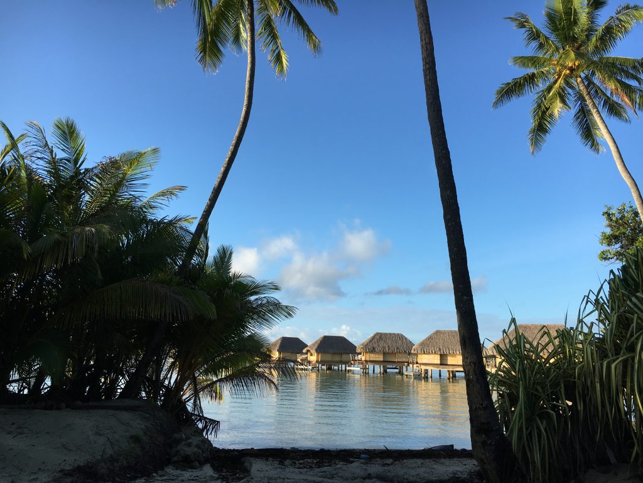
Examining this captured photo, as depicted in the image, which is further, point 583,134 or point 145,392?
point 583,134

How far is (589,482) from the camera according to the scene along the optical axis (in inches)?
181

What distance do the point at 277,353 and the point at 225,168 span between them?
4189 centimetres

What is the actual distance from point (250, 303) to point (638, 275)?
20.9 feet

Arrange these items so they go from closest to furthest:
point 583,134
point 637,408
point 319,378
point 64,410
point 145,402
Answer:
point 637,408
point 64,410
point 145,402
point 583,134
point 319,378

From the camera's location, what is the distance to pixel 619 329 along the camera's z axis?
4836 millimetres

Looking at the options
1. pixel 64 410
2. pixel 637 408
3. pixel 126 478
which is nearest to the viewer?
pixel 637 408

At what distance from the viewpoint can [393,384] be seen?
3803 centimetres

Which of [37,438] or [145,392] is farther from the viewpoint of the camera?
[145,392]

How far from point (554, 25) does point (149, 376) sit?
17.1 m

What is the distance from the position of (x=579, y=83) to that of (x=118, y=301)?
53.6ft

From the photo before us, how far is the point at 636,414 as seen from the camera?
4.19 meters

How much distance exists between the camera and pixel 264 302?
9414mm

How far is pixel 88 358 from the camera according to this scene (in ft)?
27.0

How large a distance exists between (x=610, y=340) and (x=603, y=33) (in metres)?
15.7

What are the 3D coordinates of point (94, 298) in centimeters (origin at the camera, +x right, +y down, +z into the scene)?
(-328, 82, 700)

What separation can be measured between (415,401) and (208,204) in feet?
61.0

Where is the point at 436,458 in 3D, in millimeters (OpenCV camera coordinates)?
(1904, 3593, 8039)

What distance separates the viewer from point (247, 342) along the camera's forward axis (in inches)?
364

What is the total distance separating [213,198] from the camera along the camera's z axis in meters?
10.5

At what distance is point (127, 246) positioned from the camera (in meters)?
8.14

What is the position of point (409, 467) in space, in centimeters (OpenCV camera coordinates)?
(125, 319, 685)

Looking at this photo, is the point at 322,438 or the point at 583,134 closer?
the point at 322,438
